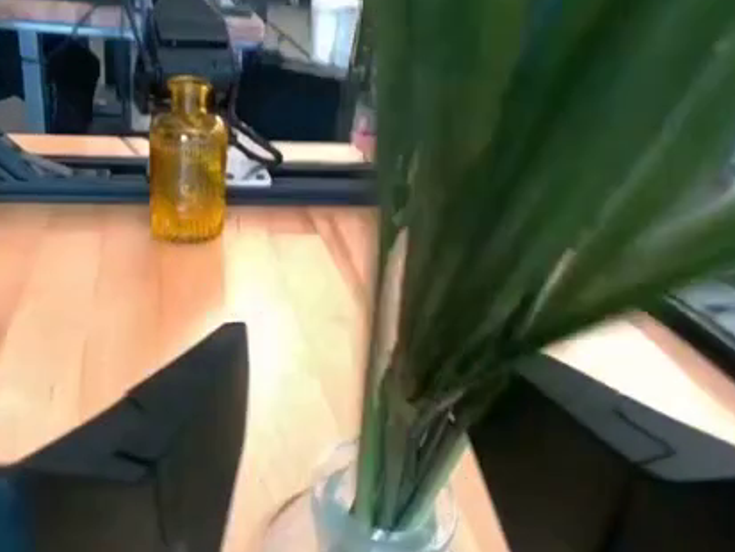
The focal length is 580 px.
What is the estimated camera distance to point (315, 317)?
424 millimetres

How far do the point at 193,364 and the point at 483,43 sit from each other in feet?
0.188

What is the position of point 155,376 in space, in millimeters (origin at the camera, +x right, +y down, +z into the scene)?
(-30, 14, 78)

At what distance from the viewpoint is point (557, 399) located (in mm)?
78

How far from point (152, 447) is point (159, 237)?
0.460m

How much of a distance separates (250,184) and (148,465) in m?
0.518

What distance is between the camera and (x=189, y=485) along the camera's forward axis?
6.9 cm

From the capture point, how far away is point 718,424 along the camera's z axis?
392 mm

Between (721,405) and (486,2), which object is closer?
(486,2)

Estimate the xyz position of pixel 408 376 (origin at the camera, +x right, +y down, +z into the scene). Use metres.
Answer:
(0.006, 0.015, 0.090)

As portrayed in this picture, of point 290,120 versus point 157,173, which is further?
point 290,120

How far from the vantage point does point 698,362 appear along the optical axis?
17.80 inches

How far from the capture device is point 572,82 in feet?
0.219

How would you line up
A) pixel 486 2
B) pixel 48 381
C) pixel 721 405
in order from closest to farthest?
pixel 486 2 → pixel 48 381 → pixel 721 405

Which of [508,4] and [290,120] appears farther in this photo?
[290,120]

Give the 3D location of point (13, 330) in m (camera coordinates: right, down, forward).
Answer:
(-0.233, 0.036, 0.353)

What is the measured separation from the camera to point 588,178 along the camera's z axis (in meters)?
0.071

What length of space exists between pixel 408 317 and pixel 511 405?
0.064ft

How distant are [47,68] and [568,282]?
186.8 centimetres

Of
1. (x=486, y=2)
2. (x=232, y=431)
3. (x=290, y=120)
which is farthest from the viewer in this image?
(x=290, y=120)

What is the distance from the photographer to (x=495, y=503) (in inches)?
3.71

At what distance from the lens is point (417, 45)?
67mm

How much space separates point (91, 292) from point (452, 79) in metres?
0.400
